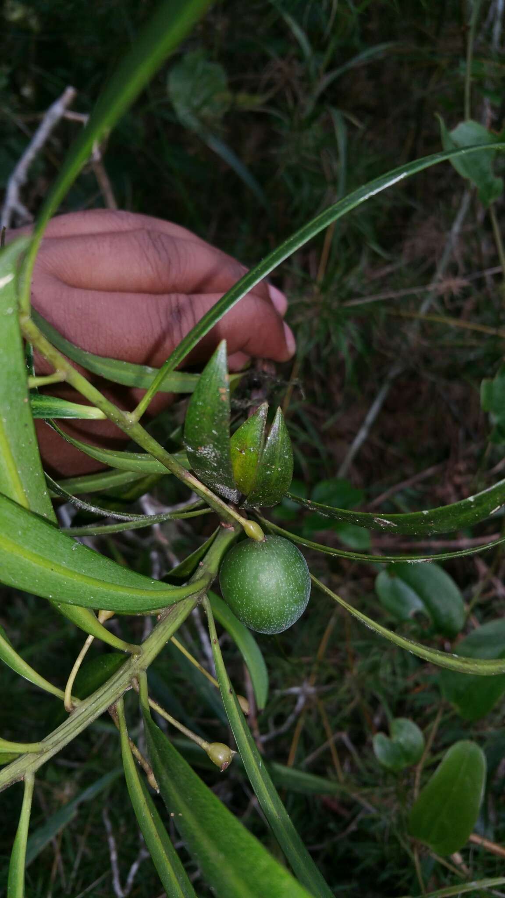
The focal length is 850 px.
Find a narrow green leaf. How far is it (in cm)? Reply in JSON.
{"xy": [376, 557], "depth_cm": 20.5}
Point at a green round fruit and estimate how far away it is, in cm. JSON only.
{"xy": [266, 584], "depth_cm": 20.1}
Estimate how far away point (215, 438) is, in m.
0.178
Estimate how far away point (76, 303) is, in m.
0.262
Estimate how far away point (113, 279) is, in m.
0.287
